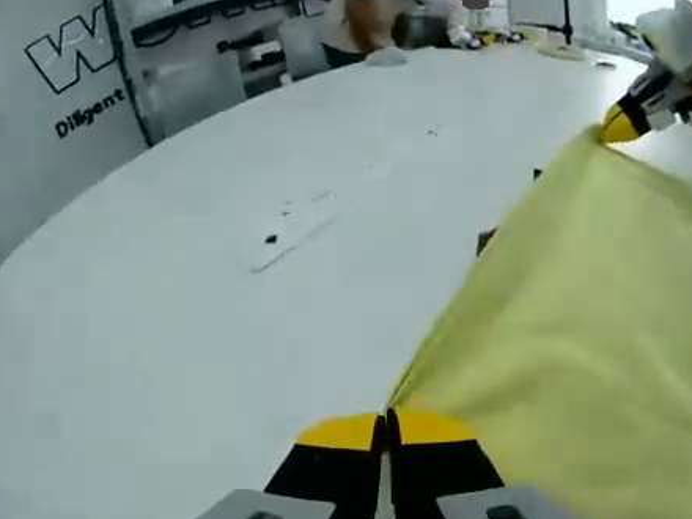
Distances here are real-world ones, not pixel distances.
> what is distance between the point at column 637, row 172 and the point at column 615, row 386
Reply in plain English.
I get 24.3 cm.
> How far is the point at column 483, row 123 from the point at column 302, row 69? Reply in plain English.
It comes to 175.4 cm.
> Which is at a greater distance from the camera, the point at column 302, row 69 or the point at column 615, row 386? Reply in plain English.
I think the point at column 302, row 69.
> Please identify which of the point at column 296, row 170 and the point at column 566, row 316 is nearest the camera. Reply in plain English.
Should be the point at column 566, row 316.
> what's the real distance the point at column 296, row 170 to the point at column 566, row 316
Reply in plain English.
roughly 29.5 cm
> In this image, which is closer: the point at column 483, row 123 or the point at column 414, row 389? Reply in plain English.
the point at column 414, row 389
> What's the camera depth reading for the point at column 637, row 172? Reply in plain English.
Maybe 22.0 cm.
